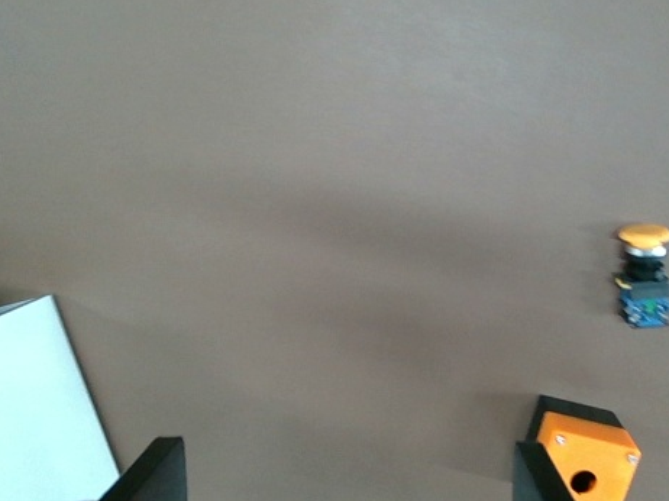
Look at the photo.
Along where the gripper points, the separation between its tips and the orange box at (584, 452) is 27 cm.
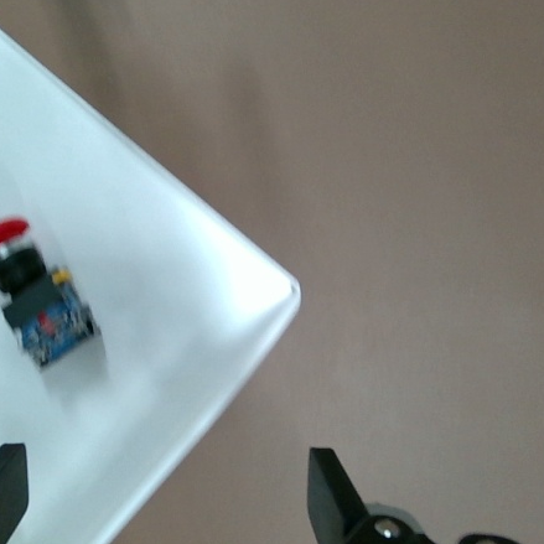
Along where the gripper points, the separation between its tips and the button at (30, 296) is 10 cm.
